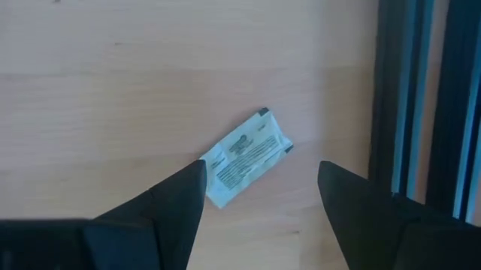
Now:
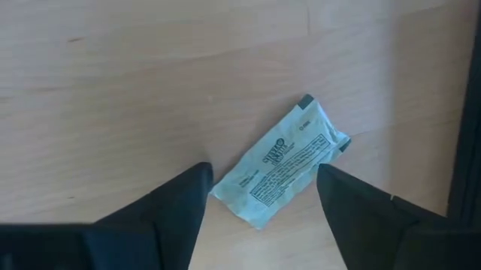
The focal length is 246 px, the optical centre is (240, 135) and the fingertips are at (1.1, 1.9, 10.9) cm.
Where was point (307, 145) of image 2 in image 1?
[262, 142]
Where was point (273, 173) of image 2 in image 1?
[236, 162]
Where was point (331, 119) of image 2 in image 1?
[280, 127]
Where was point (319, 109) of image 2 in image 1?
[272, 118]
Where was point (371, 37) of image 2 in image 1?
[307, 79]
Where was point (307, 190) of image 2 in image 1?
[259, 180]
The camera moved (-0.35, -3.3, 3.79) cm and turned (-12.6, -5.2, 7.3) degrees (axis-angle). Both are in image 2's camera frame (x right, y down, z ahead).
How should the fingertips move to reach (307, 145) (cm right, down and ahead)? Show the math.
In image 1: (262, 142)
Lens distortion: small
With the camera's turn undone = (262, 142) rotated by (12.6, 5.2, -7.3) degrees = (283, 83)
Parallax in y = 83 - 145 = -62 px
Pixels from centre = 83 - 135 = -52 px
Depth = (focal length * move down - pixels from centre * move ahead) / parallax = (246 * (-3.3) - (-52) * 3.79) / (-62) = (-811.8 - (-197.08)) / (-62) = -614.72 / (-62) = 9.9 cm
Right of the camera = (x - centre x) * depth / focal length = (307 - 240) * 9.9 / 246 = 2.7 cm
Down from the camera = (y - centre y) * depth / focal length = (145 - 135) * 9.9 / 246 = 0.4 cm
Offset = (right, down, depth) - fingertips = (2.7, 0.4, 9.9) - (1.1, 1.9, 10.9) = (1.6, -1.5, -1.0) cm
If I closed now, would that point be between the fingertips? maybe
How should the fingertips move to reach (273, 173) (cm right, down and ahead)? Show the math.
In image 1: (236, 162)
Lens distortion: small
With the camera's turn undone = (236, 162) rotated by (12.6, 5.2, -7.3) degrees = (258, 107)
Parallax in y = 107 - 173 = -66 px
Pixels from centre = 107 - 135 = -28 px
Depth = (focal length * move down - pixels from centre * move ahead) / parallax = (246 * (-3.3) - (-28) * 3.79) / (-66) = (-811.8 - (-106.12)) / (-66) = -705.68 / (-66) = 10.7 cm
Right of the camera = (x - centre x) * depth / focal length = (273 - 240) * 10.7 / 246 = 1.4 cm
Down from the camera = (y - centre y) * depth / focal length = (173 - 135) * 10.7 / 246 = 1.7 cm
Offset = (right, down, depth) - fingertips = (1.4, 1.7, 10.7) - (1.1, 1.9, 10.9) = (0.3, -0.2, -0.2) cm
If I closed now, would that point be between the fingertips? yes
